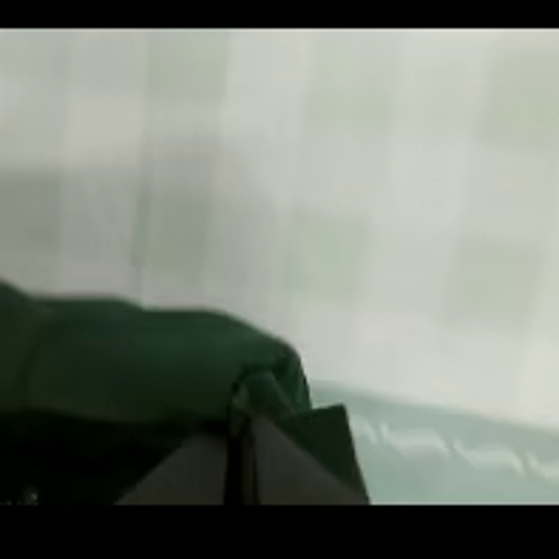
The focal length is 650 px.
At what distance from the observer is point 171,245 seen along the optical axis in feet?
1.10

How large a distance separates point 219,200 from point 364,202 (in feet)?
0.24

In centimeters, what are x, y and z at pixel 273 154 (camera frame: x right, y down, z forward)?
(-0.3, -6.2, 32.6)

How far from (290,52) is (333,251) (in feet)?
0.32

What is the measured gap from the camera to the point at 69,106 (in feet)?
1.09

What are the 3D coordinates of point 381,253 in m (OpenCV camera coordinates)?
(0.050, -0.012, 0.326)

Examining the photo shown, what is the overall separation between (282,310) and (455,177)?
105 millimetres

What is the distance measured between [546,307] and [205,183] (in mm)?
176

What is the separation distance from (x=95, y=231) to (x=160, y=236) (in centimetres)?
3.6

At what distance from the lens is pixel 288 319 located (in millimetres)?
335

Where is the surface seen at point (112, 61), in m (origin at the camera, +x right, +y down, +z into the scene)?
(-0.084, -0.110, 0.326)

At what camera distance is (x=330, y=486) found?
13.8cm

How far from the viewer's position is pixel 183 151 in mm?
330

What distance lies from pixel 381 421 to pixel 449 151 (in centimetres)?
13.7

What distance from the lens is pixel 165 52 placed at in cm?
32.4

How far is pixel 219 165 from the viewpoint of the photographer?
32.9 centimetres

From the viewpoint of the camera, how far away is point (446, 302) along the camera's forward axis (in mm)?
325

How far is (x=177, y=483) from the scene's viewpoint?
0.14 meters
